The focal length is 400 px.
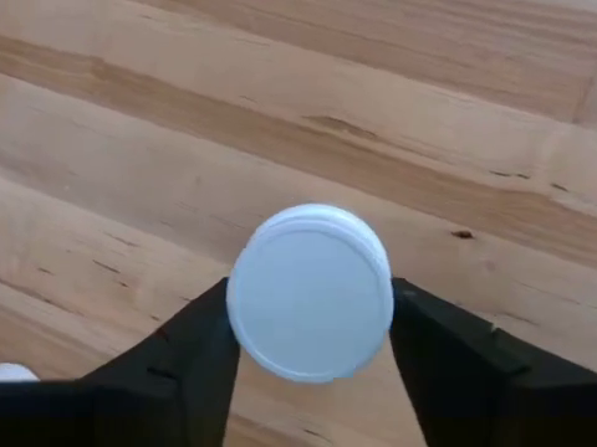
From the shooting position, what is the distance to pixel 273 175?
155 millimetres

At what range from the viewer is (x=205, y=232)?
0.525 feet

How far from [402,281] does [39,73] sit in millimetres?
170

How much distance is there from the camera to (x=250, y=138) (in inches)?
6.10

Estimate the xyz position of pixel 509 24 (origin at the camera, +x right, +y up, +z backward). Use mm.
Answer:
(71, 68, -139)

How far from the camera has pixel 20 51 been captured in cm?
16.7

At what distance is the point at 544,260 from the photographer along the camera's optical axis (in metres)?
0.142

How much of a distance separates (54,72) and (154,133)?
2.11 inches

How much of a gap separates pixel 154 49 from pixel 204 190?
60 millimetres

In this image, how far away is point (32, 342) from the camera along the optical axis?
175 millimetres

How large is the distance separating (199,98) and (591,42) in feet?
0.450

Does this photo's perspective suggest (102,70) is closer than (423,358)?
No

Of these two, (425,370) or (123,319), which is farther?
(123,319)

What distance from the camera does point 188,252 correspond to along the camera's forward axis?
0.531ft

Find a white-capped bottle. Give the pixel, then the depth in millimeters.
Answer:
(310, 292), 81 millimeters

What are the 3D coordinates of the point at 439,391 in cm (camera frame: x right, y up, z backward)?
(2.7, -3.3, -8.0)

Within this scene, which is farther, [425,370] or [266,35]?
[266,35]

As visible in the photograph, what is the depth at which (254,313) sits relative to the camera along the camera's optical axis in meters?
0.083
